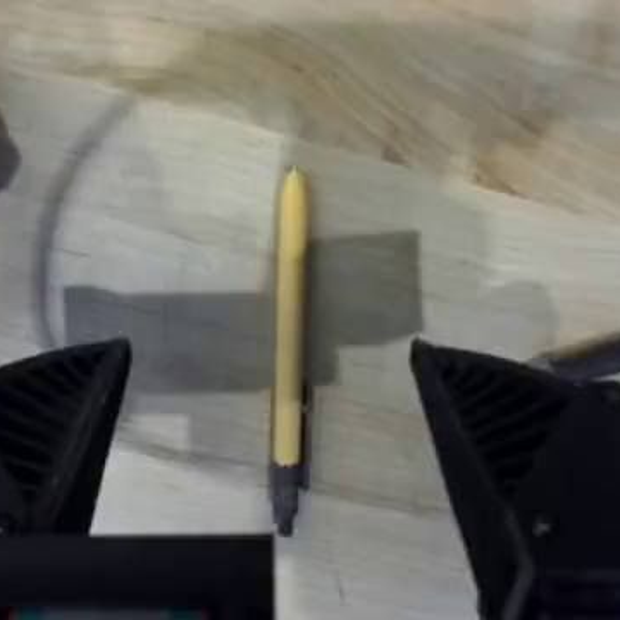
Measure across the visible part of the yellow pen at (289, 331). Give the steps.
Real size ~ 14.7 cm
Edge pixels: (286, 534), (292, 169)
Size in the image = sqrt((292 - 286)**2 + (534 - 169)**2) = 365 px
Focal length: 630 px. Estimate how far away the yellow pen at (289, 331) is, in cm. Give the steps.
Depth = focal length * real size / size in the image = 630 * 14.7 / 365 = 25.4 cm
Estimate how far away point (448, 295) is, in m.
0.241
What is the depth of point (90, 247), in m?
0.233
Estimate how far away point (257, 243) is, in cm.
23.4
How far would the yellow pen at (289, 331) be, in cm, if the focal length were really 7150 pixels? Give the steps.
Depth = focal length * real size / size in the image = 7150 * 14.7 / 365 = 288.0 cm
